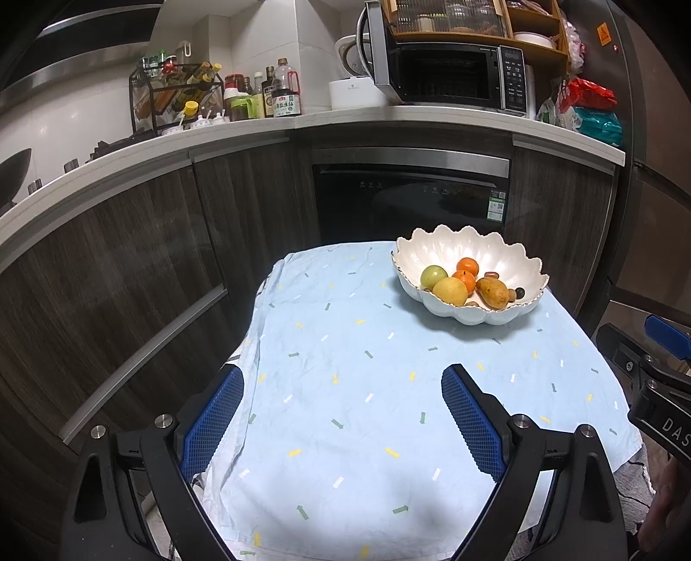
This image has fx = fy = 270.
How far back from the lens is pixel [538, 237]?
56.8 centimeters.

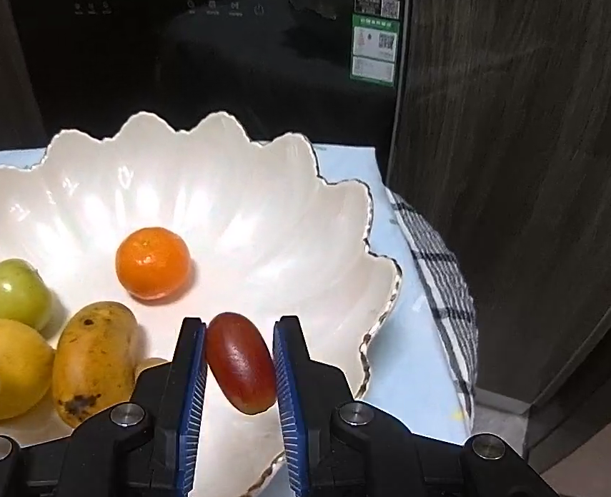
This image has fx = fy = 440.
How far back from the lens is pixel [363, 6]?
35.0 centimeters.

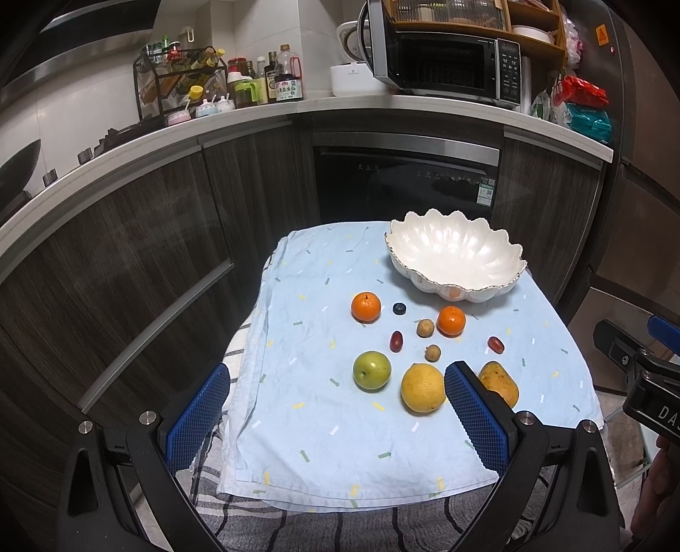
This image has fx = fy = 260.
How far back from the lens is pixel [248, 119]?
54.5 centimeters.

